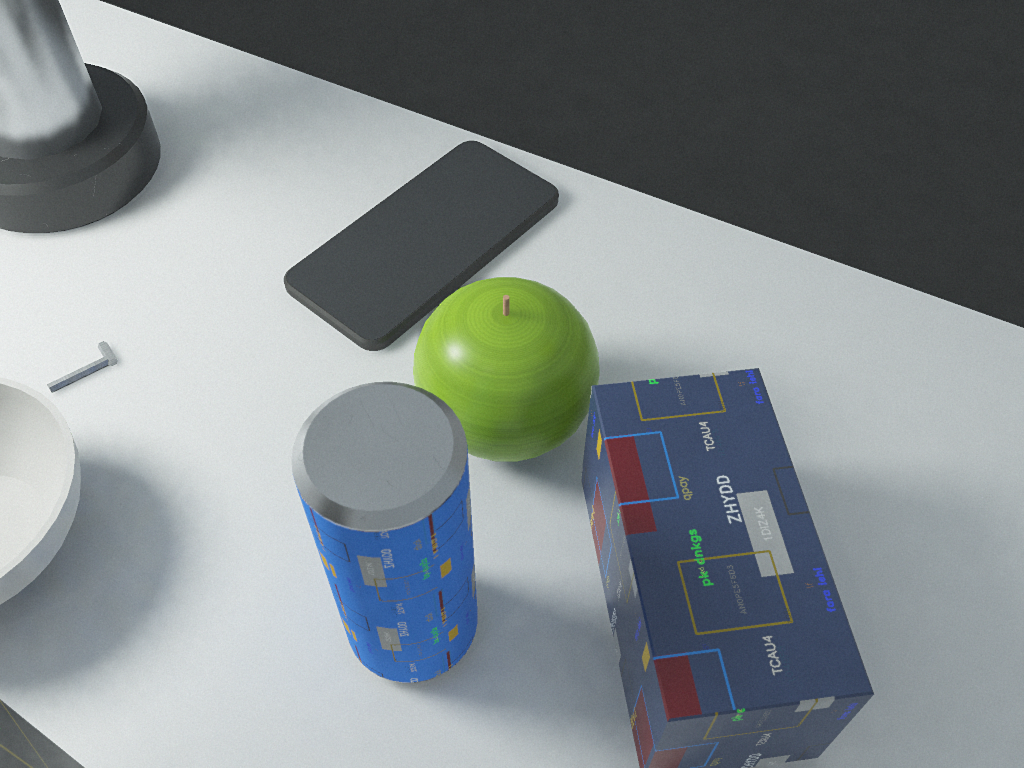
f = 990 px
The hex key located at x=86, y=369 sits 0.474 metres from the camera.
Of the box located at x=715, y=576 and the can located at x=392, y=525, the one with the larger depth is the box.
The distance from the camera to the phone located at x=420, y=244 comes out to 0.518 metres.
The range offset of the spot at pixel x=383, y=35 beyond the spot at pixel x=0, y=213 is 1.443 metres.
